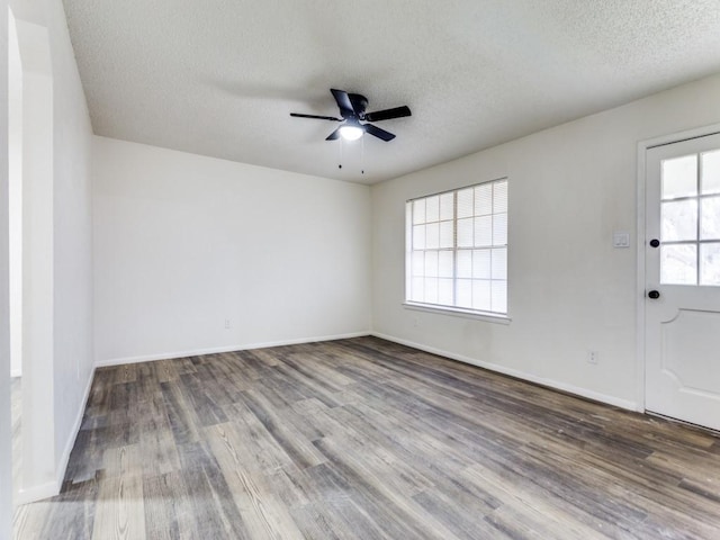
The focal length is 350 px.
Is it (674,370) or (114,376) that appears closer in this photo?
(674,370)

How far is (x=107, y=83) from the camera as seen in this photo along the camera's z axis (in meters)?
2.79

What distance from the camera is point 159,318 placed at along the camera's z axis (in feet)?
14.1

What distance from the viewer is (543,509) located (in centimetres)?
171

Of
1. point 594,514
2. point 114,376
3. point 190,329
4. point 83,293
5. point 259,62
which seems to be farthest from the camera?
point 190,329

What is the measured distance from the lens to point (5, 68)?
3.43 ft

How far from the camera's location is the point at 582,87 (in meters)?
2.72

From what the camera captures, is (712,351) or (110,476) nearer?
(110,476)

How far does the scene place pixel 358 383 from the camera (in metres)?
3.53

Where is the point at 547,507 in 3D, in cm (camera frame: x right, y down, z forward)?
(93, 118, 172)

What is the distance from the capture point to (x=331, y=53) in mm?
2342

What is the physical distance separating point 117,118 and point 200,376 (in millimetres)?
2745

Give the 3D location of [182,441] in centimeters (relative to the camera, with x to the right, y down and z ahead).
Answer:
(-120, 116, 235)

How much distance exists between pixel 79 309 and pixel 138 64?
191 centimetres

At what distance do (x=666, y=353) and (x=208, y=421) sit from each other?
3633 millimetres

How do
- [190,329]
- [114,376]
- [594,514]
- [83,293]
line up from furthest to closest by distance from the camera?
[190,329], [114,376], [83,293], [594,514]

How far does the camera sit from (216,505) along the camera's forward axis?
172 cm

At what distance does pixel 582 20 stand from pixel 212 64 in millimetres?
2425

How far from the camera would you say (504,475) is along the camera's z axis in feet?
6.51

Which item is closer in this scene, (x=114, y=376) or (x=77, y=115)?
(x=77, y=115)

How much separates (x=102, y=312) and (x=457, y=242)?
4.38m

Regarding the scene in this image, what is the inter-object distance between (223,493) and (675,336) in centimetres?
337

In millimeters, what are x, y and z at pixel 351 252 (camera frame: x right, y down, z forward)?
(-144, -297, 5883)
